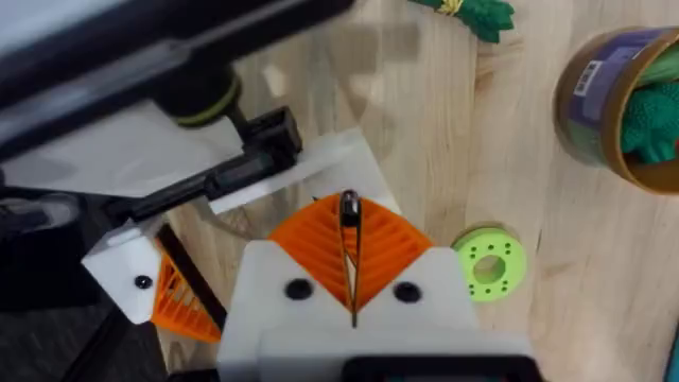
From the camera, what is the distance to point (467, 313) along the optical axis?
0.415 feet

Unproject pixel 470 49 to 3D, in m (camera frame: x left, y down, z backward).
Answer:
(-0.120, -0.129, -0.367)

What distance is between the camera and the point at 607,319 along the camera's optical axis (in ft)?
1.633

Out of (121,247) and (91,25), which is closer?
(91,25)

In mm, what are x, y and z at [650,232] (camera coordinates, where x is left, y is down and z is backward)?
(-362, 56, -457)

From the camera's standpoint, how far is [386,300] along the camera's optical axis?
0.418 feet

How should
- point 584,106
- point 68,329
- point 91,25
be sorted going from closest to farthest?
1. point 91,25
2. point 584,106
3. point 68,329

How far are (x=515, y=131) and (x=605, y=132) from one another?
0.092 metres

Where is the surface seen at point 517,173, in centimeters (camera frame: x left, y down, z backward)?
(-18.6, -1.3, -41.6)

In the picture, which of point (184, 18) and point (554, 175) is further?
point (554, 175)

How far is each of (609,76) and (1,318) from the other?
1939 mm

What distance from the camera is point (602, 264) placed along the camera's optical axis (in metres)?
0.467

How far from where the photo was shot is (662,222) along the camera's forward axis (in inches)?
17.85

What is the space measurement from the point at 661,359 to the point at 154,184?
67.2cm

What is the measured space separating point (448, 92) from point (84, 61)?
354 mm

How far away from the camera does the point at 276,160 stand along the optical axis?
19.4 cm

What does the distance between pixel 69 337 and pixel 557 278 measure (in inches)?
67.81

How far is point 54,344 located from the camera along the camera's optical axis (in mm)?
1488

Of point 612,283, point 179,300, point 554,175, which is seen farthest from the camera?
point 612,283

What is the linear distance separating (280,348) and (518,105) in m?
0.369

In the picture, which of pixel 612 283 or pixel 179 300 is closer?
pixel 179 300

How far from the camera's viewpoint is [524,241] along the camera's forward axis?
447 millimetres

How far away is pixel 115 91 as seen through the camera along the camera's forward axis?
0.070 metres
